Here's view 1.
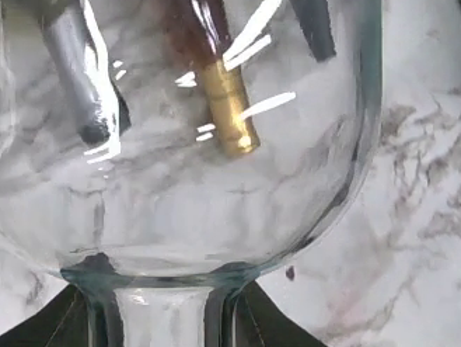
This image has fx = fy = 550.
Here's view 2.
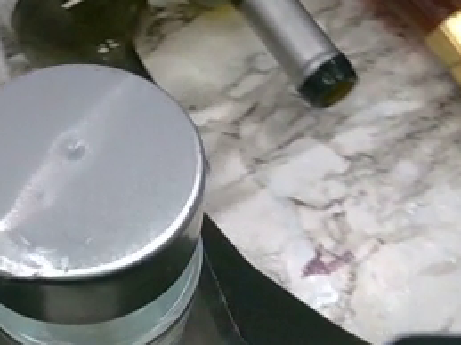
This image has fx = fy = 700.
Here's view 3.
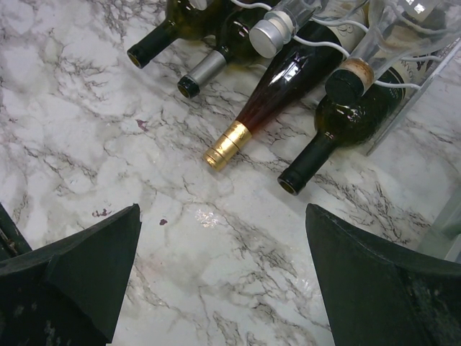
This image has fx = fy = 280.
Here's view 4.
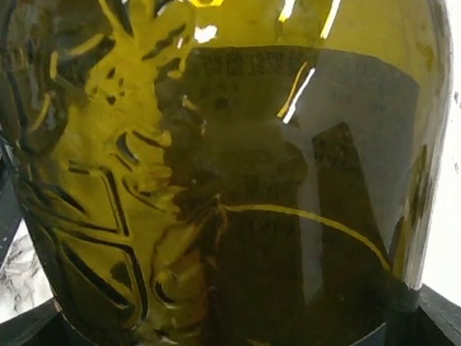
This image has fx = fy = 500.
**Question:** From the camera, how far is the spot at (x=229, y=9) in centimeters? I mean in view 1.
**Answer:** Approximately 8.2 centimetres.

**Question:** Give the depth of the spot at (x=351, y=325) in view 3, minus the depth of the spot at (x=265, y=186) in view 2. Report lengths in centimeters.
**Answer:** -28.2 centimetres.

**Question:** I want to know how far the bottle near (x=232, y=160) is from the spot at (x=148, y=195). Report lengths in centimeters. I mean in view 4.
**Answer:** Approximately 1.1 centimetres.

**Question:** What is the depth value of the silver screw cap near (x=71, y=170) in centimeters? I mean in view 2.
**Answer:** Approximately 8.2 centimetres.

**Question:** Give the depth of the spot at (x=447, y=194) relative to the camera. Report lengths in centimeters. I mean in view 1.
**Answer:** Approximately 45.5 centimetres.

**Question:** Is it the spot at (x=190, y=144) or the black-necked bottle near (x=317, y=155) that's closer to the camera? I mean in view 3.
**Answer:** The black-necked bottle near (x=317, y=155).

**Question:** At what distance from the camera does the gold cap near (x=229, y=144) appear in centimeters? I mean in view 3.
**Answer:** Approximately 34.4 centimetres.

